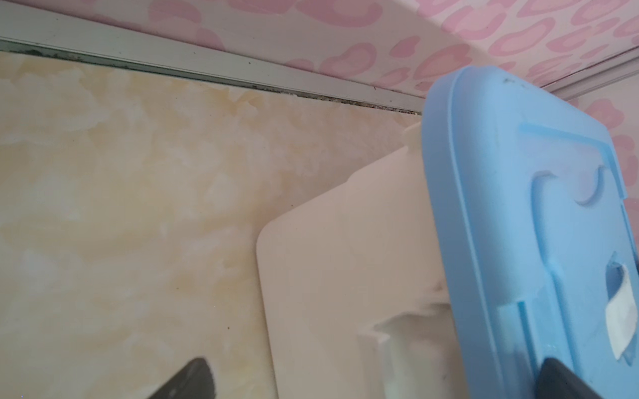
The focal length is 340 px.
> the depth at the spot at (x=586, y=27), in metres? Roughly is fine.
It's 0.35 m away.
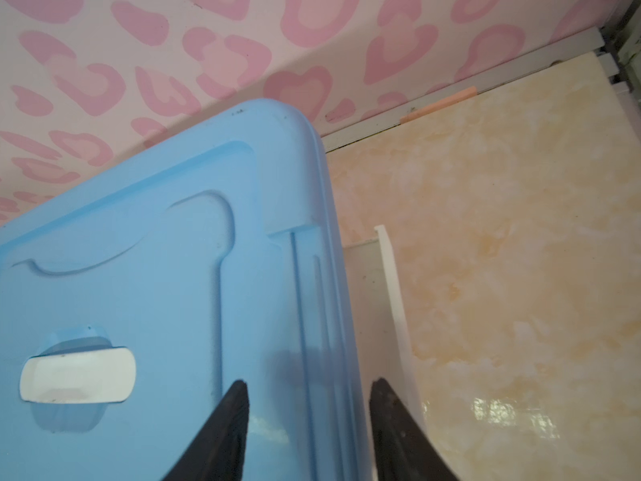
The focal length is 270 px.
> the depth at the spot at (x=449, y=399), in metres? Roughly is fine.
It's 0.23 m away.
